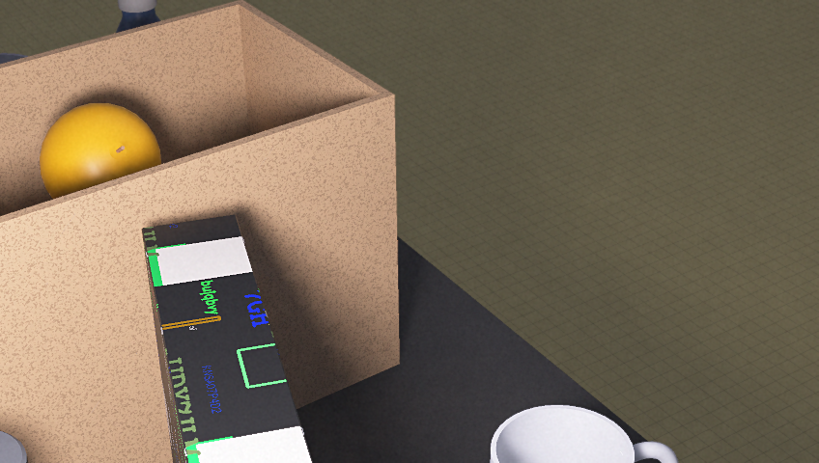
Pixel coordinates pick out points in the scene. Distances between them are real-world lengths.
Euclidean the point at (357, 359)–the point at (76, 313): 9.2 inches.
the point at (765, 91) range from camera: 115.9 inches.
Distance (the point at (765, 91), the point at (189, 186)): 90.6 inches.
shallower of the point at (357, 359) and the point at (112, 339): The point at (112, 339).
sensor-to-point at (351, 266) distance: 37.3 inches.
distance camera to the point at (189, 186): 33.1 inches.
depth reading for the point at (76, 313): 32.7 inches.
